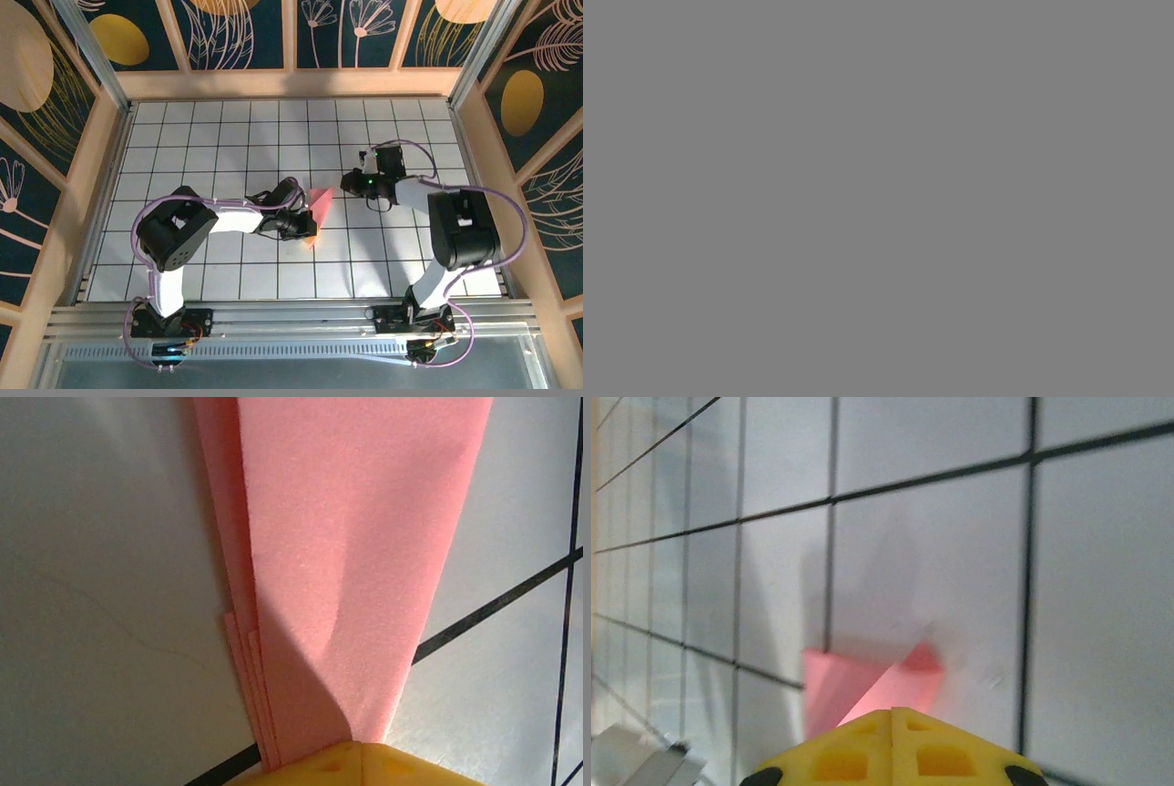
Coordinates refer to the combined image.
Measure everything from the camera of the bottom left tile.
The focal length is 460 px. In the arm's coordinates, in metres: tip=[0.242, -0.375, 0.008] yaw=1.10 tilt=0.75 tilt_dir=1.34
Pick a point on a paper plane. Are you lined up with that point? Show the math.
Paper plane: at (351, 526)
Going straight down, the gripper lands at: (351, 762)
Offset right in the image ≈ -0.002 m
Offset up in the image ≈ 0.050 m
Image right, in the arm's axes = (cos(yaw), sin(yaw)) = (cos(1.10), sin(1.10)) = (0.454, 0.891)
Image up, in the arm's axes = (-sin(yaw), cos(yaw)) = (-0.891, 0.454)
Move = offset right × image right + offset up × image up = -0.002 × (0.454, 0.891) + 0.050 × (-0.891, 0.454) = (-0.045, 0.021) m
Target = tip + move = (0.242, -0.375) + (-0.045, 0.021) = (0.197, -0.354) m
Distance to move = √((-0.045)² + 0.021²) = 0.050 m
Lined up (within 0.02 m)? 0.050 ≥ 0.02, so no
